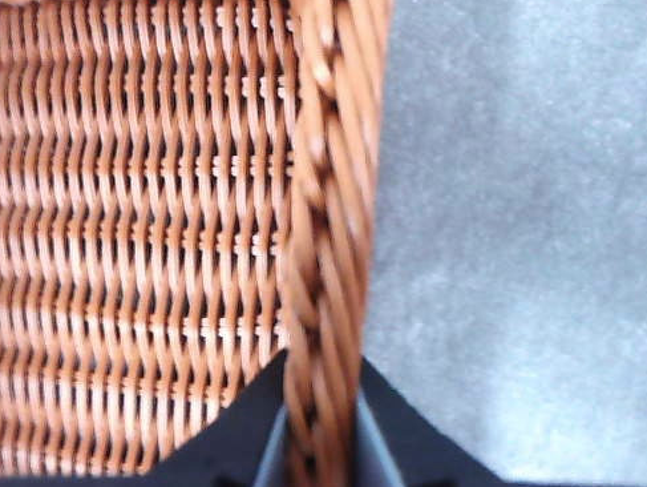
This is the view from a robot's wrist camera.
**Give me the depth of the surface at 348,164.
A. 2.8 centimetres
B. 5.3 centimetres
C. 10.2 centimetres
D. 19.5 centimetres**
C

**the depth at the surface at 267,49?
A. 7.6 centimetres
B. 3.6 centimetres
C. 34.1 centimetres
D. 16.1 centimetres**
D

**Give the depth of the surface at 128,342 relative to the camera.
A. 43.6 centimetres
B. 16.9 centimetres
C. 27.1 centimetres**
B

